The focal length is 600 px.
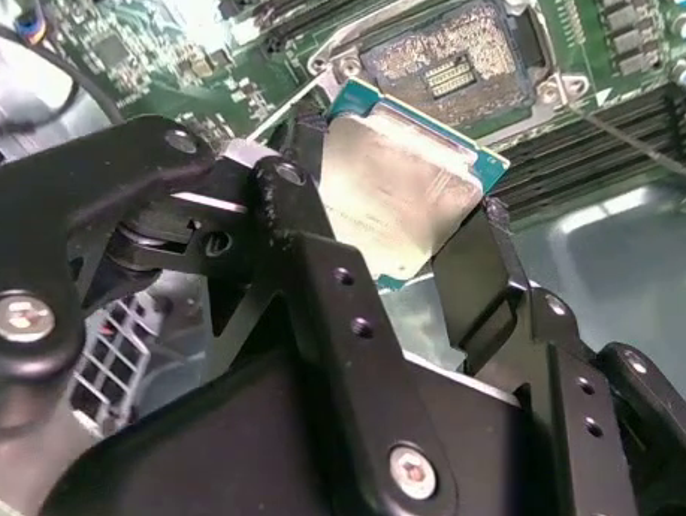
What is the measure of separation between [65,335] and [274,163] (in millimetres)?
60

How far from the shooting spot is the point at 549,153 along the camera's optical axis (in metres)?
0.262

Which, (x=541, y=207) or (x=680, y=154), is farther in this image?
(x=541, y=207)

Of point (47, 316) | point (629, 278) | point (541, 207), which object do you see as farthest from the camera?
point (541, 207)

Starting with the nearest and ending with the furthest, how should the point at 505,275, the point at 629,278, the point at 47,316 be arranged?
the point at 47,316 → the point at 505,275 → the point at 629,278

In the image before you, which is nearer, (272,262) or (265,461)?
(265,461)

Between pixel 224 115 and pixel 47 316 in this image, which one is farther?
pixel 224 115

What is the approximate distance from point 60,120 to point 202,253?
21.4cm

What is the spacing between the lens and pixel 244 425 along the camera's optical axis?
0.067 meters

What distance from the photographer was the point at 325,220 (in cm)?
10.3

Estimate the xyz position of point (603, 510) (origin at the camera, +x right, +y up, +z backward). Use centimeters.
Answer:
(3.1, -3.0, -7.2)

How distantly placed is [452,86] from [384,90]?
28mm

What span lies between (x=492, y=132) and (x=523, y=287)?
5.86 inches

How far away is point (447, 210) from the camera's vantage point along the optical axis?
0.147 m

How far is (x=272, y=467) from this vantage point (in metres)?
0.064

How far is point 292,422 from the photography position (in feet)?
0.230

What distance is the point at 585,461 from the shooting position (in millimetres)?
78

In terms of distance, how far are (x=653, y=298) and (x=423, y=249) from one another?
0.430ft

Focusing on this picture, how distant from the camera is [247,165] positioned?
0.386 ft

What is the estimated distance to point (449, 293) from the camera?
0.471 ft

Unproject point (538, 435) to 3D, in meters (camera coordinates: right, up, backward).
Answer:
(0.028, -0.025, -0.086)

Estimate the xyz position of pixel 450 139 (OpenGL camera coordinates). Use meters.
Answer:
(0.025, 0.028, -0.138)

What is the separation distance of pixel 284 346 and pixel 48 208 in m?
0.035
